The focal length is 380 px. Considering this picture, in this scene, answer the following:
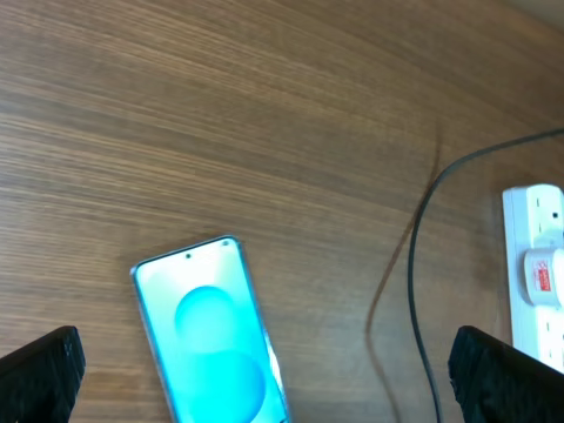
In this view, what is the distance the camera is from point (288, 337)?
269 millimetres

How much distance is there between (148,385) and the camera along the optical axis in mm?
231

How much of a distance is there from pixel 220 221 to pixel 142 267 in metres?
0.060

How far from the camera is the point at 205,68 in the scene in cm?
26.7

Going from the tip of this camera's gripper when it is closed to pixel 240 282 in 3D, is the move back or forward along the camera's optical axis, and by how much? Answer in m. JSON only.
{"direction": "forward", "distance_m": 0.153}

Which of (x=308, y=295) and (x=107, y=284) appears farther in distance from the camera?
(x=308, y=295)

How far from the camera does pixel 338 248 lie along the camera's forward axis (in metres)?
0.292

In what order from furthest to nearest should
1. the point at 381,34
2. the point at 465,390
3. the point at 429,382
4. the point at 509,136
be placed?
the point at 509,136, the point at 381,34, the point at 429,382, the point at 465,390

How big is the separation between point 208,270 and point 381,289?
14.1 centimetres

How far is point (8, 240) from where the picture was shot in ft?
0.695

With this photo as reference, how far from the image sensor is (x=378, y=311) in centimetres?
30.0

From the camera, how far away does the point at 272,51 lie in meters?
0.289

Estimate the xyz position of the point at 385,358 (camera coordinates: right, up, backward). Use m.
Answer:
(0.081, -0.115, -0.298)

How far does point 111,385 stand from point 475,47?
0.420m

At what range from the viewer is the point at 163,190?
0.812 feet

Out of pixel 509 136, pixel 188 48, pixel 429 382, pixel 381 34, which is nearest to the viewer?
pixel 188 48

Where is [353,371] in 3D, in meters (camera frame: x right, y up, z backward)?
(0.053, -0.120, -0.285)

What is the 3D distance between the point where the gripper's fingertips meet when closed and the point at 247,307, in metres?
0.157

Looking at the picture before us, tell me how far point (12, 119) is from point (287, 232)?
18.7cm

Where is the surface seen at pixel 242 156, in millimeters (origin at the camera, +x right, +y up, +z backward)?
(-28, 39, -271)

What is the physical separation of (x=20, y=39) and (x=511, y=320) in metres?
0.441

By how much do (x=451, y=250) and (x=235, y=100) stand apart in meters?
0.222

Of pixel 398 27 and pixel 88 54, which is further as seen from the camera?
pixel 398 27

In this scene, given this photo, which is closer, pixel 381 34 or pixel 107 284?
pixel 107 284

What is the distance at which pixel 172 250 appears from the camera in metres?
0.246

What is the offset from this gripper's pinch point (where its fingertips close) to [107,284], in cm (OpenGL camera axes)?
(-10.3, -1.1, -13.4)

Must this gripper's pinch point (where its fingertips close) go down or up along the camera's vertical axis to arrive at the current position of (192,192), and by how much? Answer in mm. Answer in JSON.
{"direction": "up", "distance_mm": 47}
